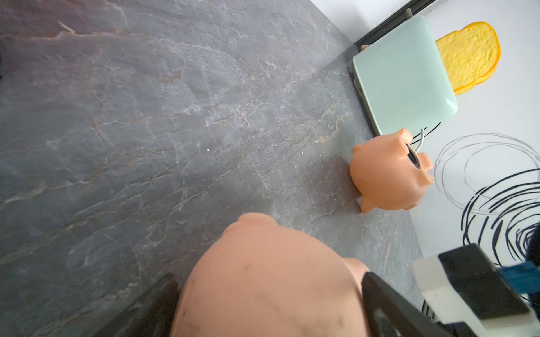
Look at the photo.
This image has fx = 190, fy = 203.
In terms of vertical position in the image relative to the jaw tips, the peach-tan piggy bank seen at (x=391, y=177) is further up.
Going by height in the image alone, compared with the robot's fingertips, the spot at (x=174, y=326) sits lower.
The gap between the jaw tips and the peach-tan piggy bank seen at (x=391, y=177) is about 25.7 cm.
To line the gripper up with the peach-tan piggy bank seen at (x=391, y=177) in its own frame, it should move 17.9 cm to the right and 4.5 cm down.
